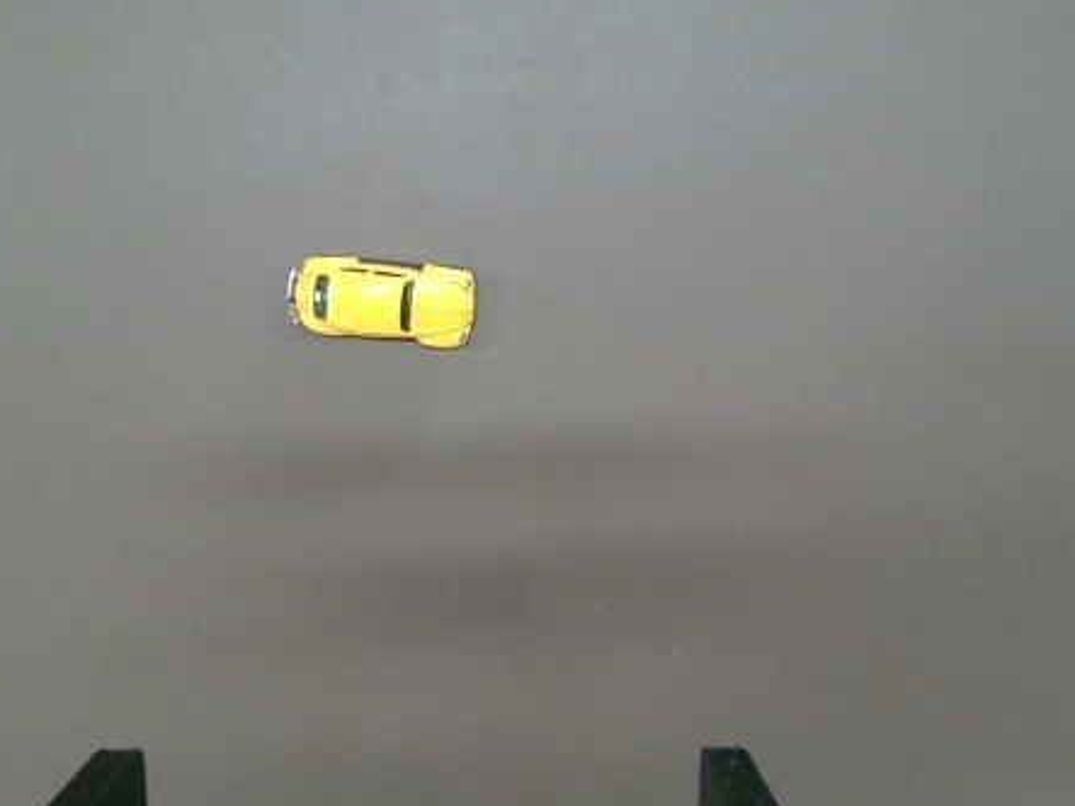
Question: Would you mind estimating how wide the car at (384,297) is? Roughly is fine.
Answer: 4 centimeters

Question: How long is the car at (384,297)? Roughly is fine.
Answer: 11 centimeters

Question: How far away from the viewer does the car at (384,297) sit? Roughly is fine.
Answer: 53 centimeters

